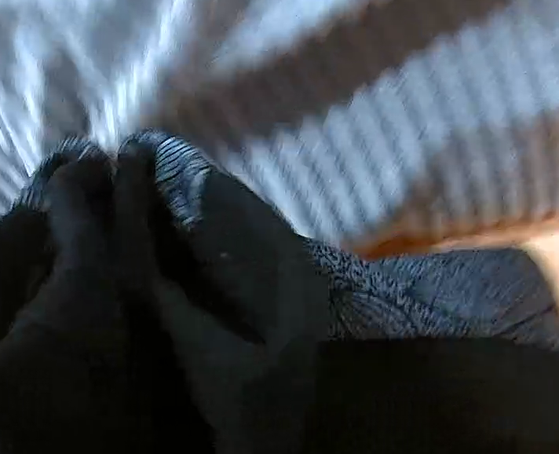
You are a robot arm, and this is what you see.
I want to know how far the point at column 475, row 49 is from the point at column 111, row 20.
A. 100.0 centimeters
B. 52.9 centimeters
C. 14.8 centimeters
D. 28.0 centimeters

C

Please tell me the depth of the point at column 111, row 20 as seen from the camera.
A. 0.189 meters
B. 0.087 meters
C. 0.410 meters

A

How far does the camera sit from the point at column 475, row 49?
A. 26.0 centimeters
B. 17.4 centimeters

B

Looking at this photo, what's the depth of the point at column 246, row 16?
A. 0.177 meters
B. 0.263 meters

A

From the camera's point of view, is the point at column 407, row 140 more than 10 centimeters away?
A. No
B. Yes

B

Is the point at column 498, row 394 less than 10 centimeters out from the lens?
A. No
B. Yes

A

